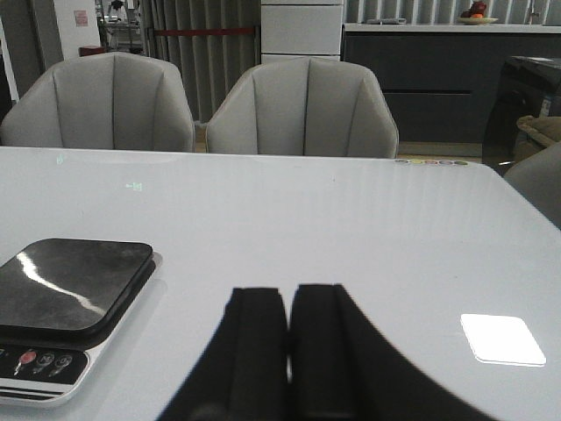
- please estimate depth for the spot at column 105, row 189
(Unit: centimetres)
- I'd estimate 71.9 cm.
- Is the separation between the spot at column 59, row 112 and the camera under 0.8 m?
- No.
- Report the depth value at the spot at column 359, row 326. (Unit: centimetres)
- The camera is 9.1 cm from the spot at column 359, row 326.
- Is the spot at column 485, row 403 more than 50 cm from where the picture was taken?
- No.
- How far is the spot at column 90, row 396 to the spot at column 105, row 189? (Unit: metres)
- 0.450 m
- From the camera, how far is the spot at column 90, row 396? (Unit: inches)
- That's 12.9 in.
